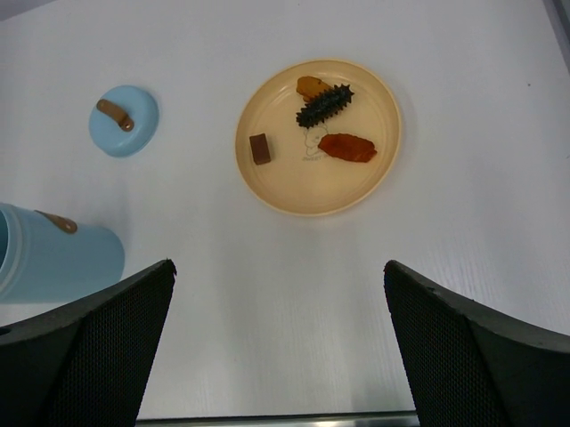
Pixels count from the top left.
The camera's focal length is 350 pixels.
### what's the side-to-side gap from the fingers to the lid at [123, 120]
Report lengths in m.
Around 0.22 m to the left.

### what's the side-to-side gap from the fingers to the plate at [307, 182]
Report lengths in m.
Around 0.03 m to the right.

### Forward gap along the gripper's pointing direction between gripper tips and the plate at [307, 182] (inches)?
The plate at [307, 182]: 9 in.

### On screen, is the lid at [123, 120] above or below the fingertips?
In the picture, the lid at [123, 120] is above the fingertips.

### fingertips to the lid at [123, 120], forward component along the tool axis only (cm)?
About 34 cm, forward only.

